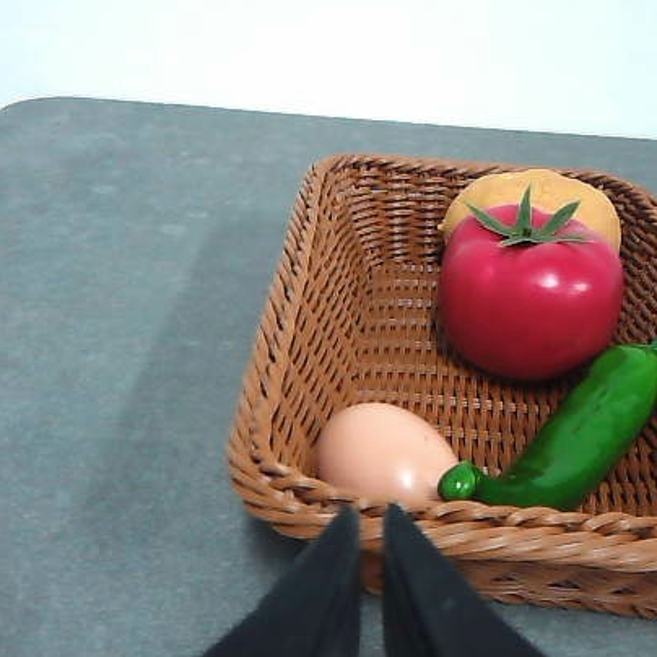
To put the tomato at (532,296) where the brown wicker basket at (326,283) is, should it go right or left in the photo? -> left
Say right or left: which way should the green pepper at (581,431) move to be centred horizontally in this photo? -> left
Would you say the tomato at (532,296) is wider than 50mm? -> yes
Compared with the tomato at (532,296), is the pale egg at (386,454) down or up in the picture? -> down
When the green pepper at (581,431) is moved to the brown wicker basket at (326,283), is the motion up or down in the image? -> up
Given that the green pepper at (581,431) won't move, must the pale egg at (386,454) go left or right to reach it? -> right
